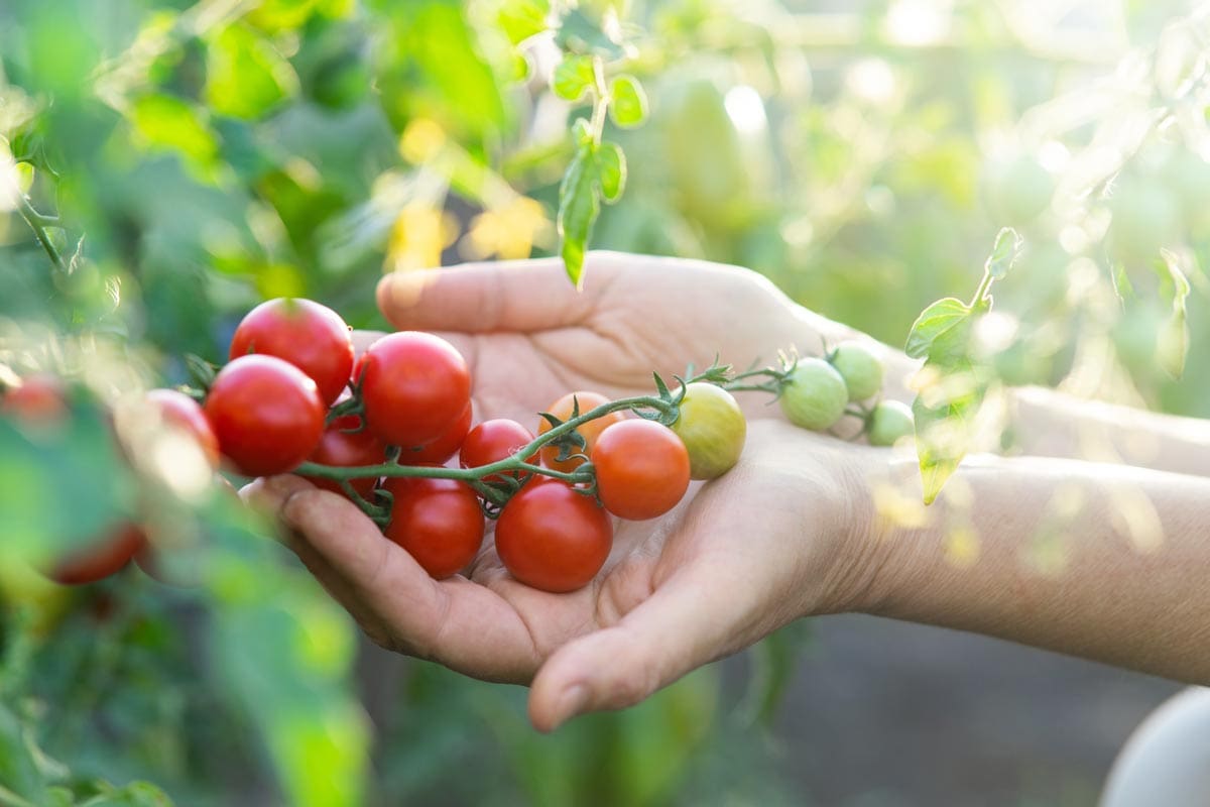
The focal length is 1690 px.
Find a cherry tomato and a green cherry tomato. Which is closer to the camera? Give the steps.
Cherry tomato: at (300, 340), depth ~ 40.3 cm
Green cherry tomato: at (710, 430), depth ~ 44.5 cm
Comparison: 40.3 < 44.5
Closer: cherry tomato
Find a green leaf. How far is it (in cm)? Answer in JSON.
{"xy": [577, 212], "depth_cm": 39.2}
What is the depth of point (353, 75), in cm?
49.1
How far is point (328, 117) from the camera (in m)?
0.509
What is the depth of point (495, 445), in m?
0.445
